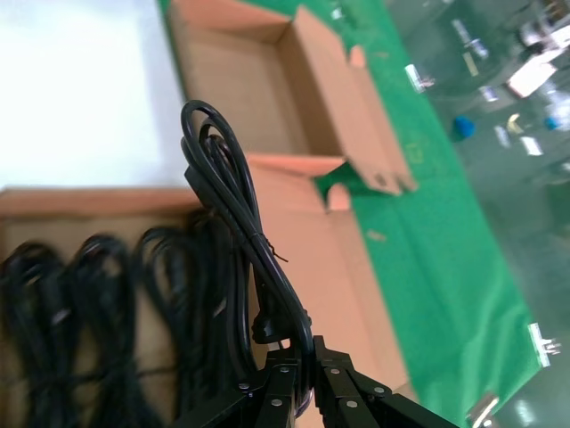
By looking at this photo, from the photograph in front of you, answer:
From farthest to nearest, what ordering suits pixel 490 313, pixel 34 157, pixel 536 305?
pixel 536 305
pixel 490 313
pixel 34 157

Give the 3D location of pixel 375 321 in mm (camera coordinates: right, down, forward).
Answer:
(114, 135, 448)

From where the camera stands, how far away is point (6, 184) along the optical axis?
0.282 metres

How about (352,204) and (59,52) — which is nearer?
(59,52)

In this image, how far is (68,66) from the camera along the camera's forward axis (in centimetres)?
35.1

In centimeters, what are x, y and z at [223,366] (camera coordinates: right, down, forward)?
(-5.3, 12.6, 29.1)

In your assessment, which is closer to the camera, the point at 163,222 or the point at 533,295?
the point at 163,222

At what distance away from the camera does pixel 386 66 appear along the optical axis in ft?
2.428

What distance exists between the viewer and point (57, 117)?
32.5cm

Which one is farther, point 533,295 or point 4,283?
point 533,295

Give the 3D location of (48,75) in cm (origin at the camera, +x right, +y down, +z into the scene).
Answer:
(-23.2, -13.7, 33.6)

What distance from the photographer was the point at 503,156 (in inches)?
110.69

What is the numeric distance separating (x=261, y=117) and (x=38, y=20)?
0.857 feet

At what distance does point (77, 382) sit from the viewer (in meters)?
0.245

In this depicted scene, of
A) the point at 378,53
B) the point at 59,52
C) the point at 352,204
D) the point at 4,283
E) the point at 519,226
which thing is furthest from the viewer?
the point at 519,226

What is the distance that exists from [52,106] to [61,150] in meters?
0.047

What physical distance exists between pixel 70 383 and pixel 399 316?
1.267ft

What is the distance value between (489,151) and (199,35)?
2.802 m

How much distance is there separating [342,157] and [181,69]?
23.0 centimetres

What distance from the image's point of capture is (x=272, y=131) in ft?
1.584

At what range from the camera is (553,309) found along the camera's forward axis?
2.351 m

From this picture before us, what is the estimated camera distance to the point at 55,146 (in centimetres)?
31.4

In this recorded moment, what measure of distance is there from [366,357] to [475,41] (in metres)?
4.028
